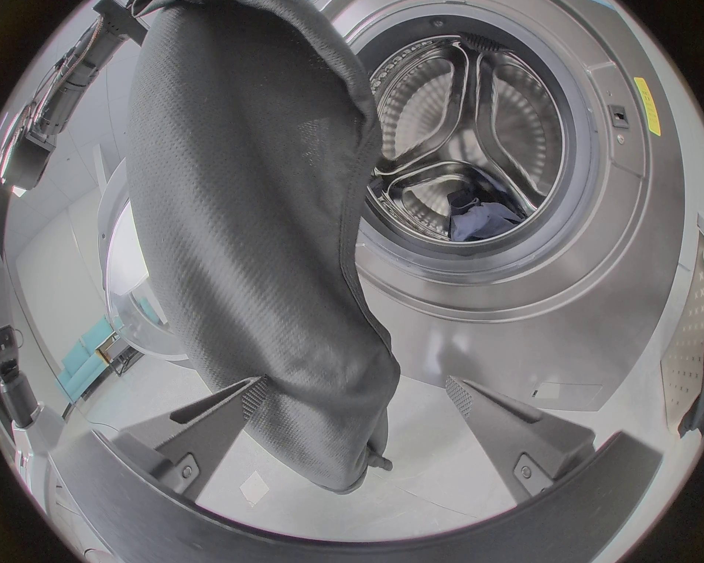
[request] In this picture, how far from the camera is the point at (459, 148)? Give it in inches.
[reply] About 13.4 inches from the camera.
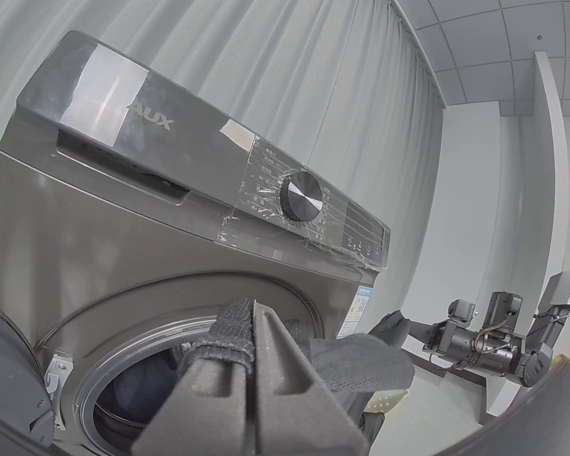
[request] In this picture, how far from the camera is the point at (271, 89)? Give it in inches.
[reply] About 32.1 inches from the camera.
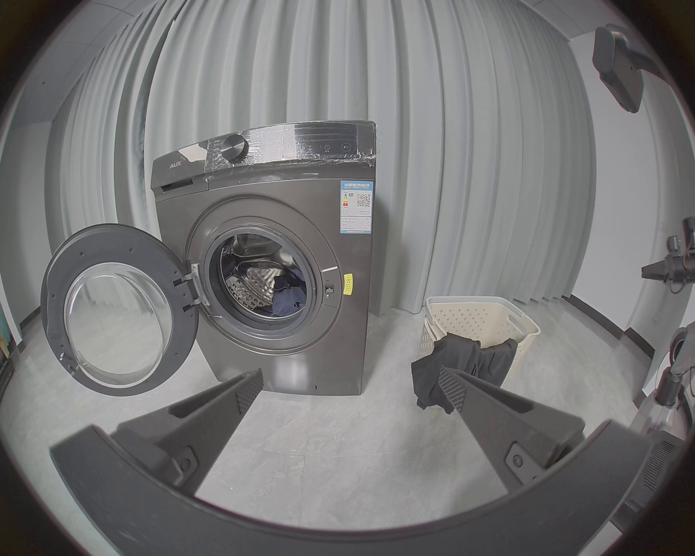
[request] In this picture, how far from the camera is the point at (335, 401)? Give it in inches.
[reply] About 24.4 inches from the camera.
